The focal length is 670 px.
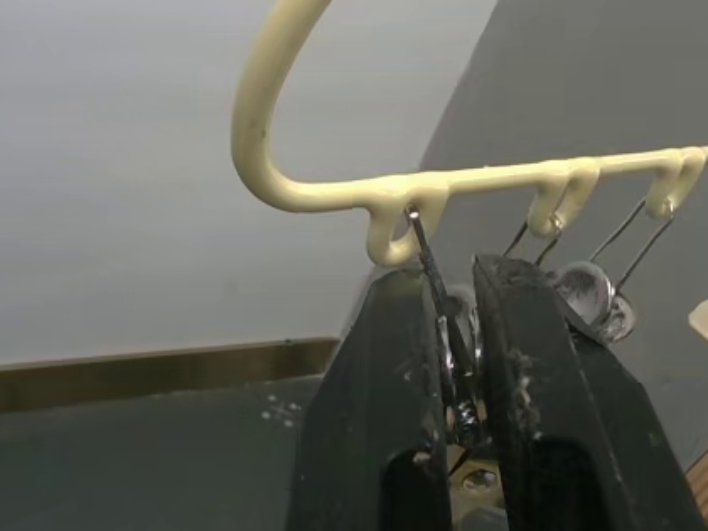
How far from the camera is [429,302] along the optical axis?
0.088 metres

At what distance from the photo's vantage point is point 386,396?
2.77 inches

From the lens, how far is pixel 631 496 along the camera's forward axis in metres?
0.059

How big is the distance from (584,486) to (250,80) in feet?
0.209

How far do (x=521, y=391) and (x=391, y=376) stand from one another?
14mm

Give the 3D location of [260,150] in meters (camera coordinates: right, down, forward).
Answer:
(-0.013, -0.016, 0.094)

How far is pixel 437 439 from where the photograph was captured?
0.066 metres

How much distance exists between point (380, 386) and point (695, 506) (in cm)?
3.3

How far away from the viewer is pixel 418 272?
96mm

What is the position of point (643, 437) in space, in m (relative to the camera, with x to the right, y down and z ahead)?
(0.029, 0.017, 0.065)

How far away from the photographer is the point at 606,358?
0.075 meters

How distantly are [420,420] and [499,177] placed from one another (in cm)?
6.0

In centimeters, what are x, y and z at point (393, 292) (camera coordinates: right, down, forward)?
(0.6, 0.4, 9.0)

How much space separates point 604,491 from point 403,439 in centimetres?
1.9

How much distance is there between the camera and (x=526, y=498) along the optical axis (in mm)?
65

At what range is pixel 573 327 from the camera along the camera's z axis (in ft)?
0.260

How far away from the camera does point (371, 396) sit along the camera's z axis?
0.071 m

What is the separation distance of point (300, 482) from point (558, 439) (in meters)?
0.025
